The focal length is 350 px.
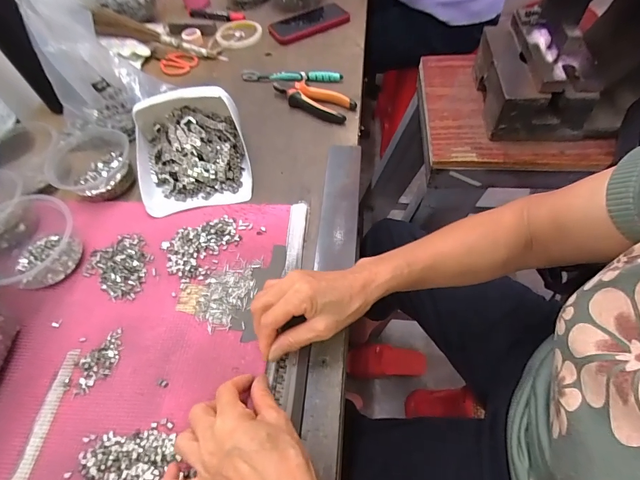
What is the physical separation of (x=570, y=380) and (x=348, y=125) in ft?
1.453

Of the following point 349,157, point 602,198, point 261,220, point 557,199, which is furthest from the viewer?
point 349,157

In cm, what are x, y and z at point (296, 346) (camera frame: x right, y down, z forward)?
(-2.2, 10.2, 33.8)

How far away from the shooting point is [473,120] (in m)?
0.609

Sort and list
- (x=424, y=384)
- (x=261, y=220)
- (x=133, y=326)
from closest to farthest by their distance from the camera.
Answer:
(x=133, y=326), (x=261, y=220), (x=424, y=384)

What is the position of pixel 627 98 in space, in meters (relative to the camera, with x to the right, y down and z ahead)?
(0.486, -0.223, 0.561)

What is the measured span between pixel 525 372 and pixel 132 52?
0.872m

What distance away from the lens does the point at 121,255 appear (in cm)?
44.5

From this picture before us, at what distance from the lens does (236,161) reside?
0.518m

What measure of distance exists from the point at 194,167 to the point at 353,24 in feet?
1.621

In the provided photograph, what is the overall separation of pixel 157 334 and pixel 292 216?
0.695 ft

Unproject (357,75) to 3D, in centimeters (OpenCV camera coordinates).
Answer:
(6.8, -30.0, 64.8)

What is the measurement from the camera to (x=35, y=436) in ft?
1.137

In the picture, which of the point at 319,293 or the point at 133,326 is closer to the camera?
the point at 319,293

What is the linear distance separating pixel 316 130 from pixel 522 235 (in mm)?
342

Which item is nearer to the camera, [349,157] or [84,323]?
[84,323]

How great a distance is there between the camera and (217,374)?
36.6cm

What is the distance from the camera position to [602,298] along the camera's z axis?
277 mm

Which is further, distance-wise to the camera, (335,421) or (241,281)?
(241,281)

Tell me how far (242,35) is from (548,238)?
718mm

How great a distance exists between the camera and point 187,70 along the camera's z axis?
0.706 meters

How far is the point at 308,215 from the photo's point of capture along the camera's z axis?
47.9cm

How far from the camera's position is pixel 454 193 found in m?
0.623
